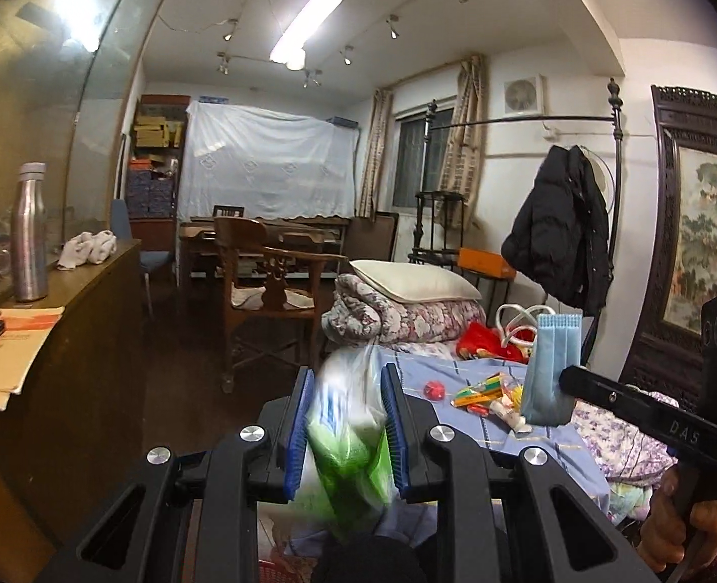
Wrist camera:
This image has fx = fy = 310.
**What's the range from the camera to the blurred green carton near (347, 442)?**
Roughly 0.09 m from the viewpoint.

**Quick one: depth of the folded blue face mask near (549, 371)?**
Its depth is about 0.17 m.

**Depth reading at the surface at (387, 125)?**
I'd say 3.06 m.

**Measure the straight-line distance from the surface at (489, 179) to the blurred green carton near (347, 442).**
My estimate is 2.41 m.

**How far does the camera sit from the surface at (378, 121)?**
Its depth is about 3.06 m.

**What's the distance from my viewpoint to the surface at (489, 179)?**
Looks like 2.10 m.

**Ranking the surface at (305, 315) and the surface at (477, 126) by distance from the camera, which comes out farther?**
The surface at (477, 126) sits farther back.

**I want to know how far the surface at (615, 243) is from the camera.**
Estimated at 1.20 m.

